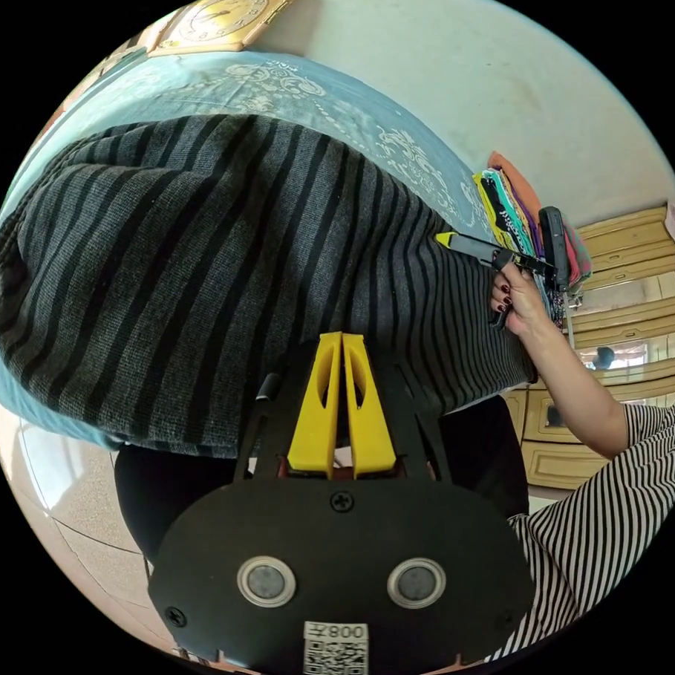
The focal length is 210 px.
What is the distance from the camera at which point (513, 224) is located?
2.269 ft

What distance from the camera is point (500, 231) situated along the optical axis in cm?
74.7

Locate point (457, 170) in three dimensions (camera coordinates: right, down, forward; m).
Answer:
(0.549, -0.787, 0.688)

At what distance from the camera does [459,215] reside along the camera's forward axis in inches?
21.75

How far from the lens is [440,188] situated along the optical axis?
52.5 centimetres

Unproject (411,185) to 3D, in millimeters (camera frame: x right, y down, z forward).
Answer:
(183, -388, 429)

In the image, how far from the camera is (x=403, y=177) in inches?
16.43

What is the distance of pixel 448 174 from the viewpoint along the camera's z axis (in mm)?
610

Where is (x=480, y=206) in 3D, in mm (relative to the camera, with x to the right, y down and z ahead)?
(695, -648, 756)

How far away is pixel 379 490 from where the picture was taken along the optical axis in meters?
0.048

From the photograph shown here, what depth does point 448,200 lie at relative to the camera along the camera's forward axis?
1.751 feet

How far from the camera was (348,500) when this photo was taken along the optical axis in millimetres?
47
